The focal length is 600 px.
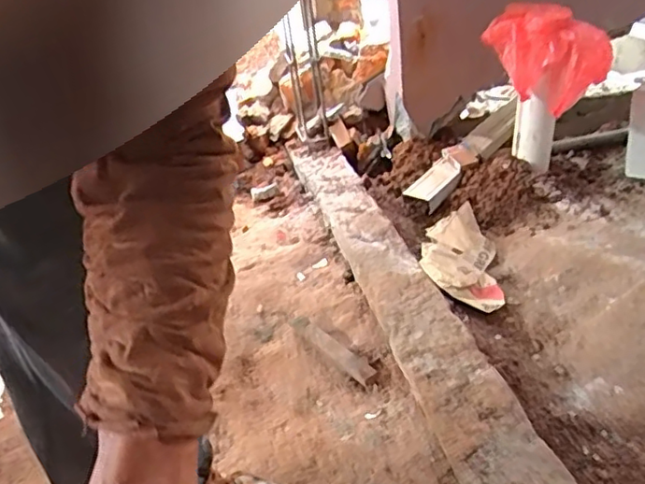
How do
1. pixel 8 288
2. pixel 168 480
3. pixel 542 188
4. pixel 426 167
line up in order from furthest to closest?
pixel 426 167
pixel 542 188
pixel 8 288
pixel 168 480

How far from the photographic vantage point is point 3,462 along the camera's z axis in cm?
87.4

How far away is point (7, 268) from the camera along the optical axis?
1.604ft

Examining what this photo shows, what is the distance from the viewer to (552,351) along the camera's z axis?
3.023 feet

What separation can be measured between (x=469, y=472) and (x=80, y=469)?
43.5cm

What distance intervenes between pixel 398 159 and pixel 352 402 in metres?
0.809

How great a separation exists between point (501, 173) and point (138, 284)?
1162mm

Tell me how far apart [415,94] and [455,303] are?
666 millimetres

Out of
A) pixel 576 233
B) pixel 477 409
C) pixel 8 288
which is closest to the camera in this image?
pixel 8 288

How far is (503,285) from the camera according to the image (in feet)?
3.576

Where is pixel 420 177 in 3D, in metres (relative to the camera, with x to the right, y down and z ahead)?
(0.239, -0.157, 1.441)

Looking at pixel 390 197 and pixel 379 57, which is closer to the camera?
pixel 390 197

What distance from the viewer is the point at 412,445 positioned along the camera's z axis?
0.770 m

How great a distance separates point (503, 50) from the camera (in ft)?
3.990

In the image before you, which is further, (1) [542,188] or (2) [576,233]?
(1) [542,188]

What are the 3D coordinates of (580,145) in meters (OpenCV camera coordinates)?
(0.686, -0.257, 1.546)

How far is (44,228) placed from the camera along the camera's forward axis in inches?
19.78

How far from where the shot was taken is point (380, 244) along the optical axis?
117.4 cm

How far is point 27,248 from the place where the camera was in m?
0.497

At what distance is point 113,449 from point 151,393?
3.3cm

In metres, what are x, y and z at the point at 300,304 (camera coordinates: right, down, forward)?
(-0.039, 0.114, 1.089)

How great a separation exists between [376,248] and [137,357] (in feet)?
2.873

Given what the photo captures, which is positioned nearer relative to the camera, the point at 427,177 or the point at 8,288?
the point at 8,288
